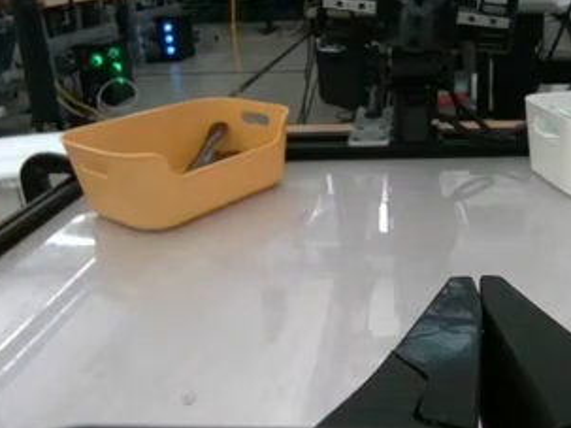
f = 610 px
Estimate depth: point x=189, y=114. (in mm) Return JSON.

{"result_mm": 749}

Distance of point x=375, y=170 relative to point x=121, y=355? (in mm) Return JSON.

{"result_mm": 371}

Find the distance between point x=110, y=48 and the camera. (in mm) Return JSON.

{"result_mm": 3399}

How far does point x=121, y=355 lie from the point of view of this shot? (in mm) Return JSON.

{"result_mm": 445}

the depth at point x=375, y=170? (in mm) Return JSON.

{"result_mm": 710}

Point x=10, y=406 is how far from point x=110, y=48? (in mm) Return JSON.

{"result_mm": 3225}

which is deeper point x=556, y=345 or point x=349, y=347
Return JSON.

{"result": "point x=349, y=347"}

